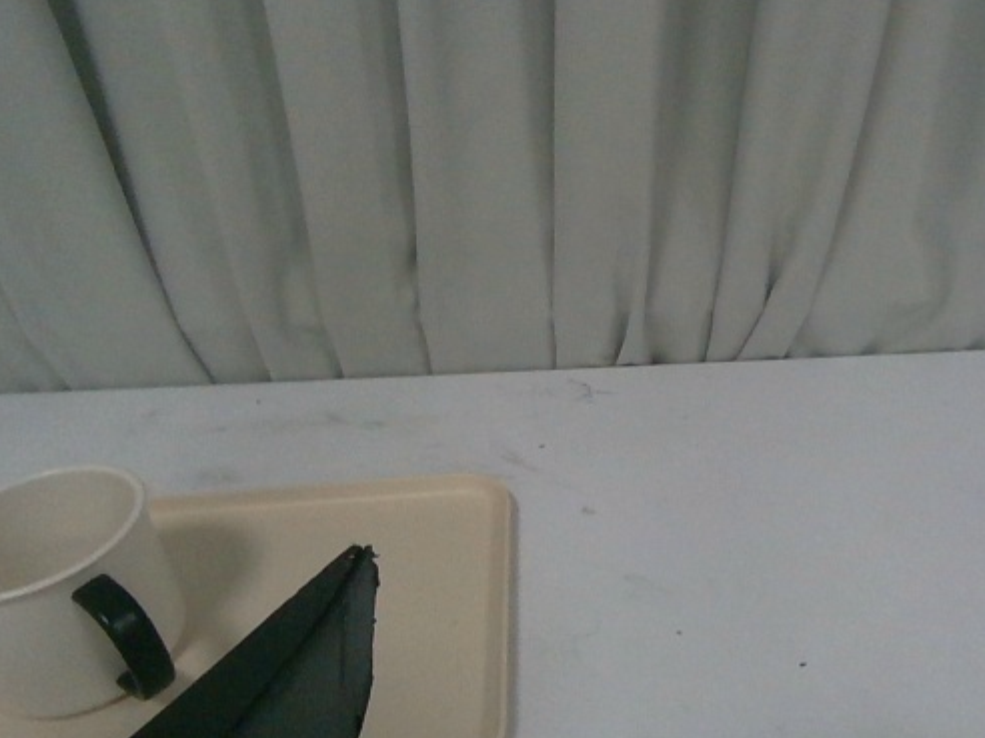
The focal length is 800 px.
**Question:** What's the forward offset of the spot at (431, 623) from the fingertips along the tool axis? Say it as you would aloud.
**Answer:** twenty-two centimetres

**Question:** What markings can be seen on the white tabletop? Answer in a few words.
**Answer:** Dark smudges and small specks

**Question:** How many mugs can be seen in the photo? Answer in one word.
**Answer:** One

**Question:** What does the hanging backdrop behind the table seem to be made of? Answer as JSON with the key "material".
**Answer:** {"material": "fabric"}

